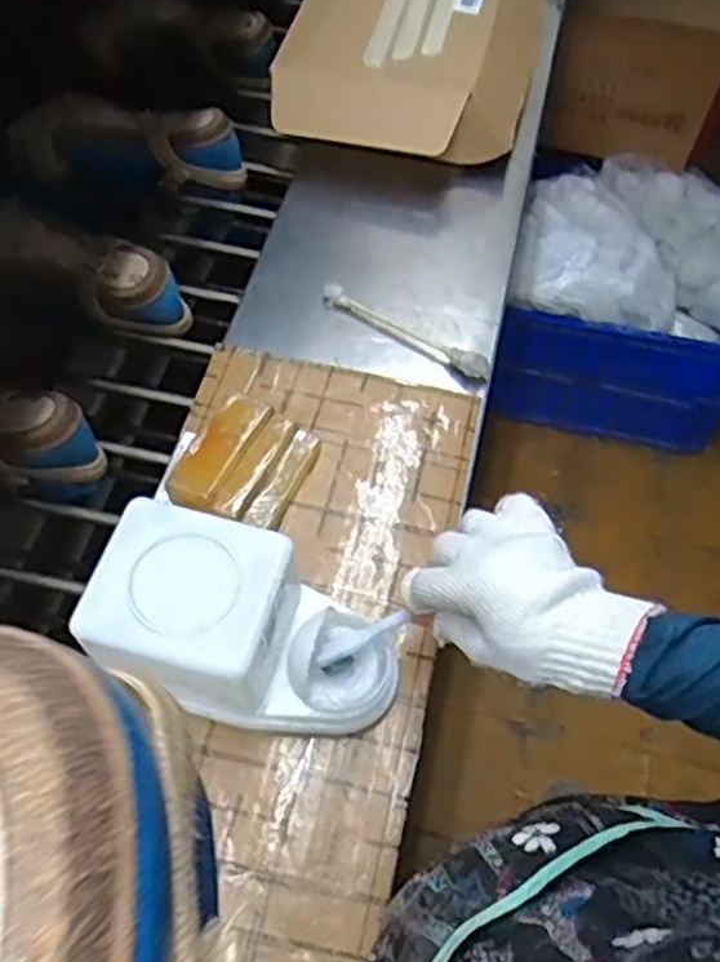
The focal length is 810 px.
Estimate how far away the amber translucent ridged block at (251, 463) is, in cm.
61.6
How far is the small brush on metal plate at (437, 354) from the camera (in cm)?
71.6
